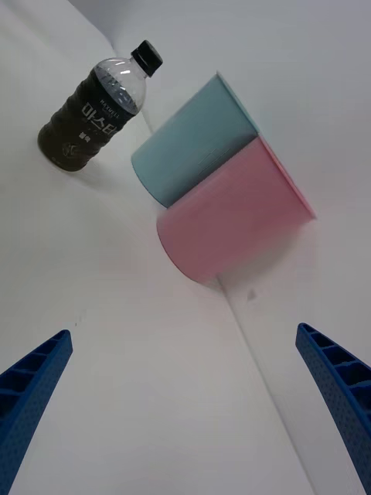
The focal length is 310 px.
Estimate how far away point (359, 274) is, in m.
0.488
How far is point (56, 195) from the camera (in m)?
0.363
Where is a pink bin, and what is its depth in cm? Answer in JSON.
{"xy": [243, 206], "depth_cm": 44.9}
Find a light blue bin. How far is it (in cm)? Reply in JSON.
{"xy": [214, 124], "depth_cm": 50.5}
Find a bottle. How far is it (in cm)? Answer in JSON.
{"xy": [110, 95], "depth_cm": 33.8}
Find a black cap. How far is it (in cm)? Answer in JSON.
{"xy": [146, 56], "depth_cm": 33.1}
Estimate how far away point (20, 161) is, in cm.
34.6
